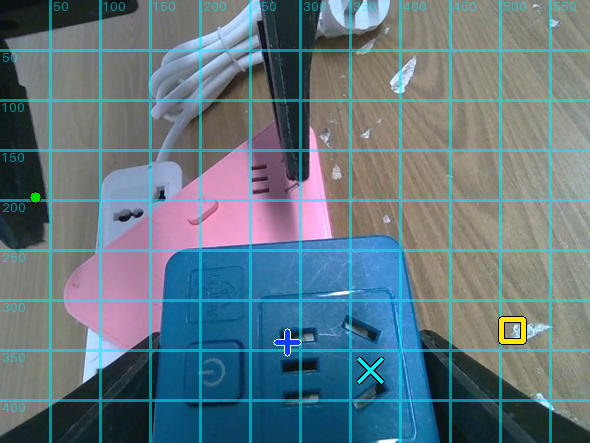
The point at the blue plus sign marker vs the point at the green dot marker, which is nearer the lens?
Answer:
the point at the blue plus sign marker
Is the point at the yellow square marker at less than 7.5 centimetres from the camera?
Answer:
no
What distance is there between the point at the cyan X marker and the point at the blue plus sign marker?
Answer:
~1.8 centimetres
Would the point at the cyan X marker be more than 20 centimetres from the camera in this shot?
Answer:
no
